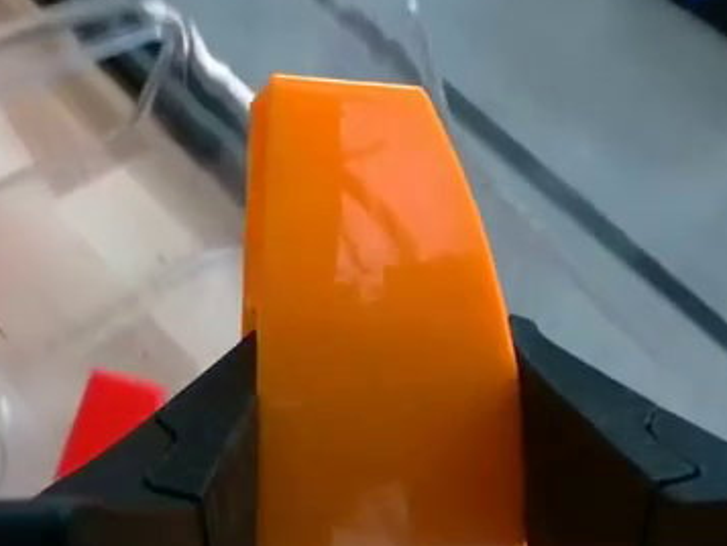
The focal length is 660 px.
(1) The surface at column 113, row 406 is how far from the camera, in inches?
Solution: 6.2 inches.
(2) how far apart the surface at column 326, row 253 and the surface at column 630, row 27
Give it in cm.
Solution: 227.1 centimeters.
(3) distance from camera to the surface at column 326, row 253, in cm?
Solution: 8.8 centimeters.
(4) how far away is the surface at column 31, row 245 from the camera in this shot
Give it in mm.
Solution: 211 millimeters.
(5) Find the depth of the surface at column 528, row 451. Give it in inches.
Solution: 3.4 inches.
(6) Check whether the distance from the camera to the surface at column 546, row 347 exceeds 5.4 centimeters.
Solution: Yes.
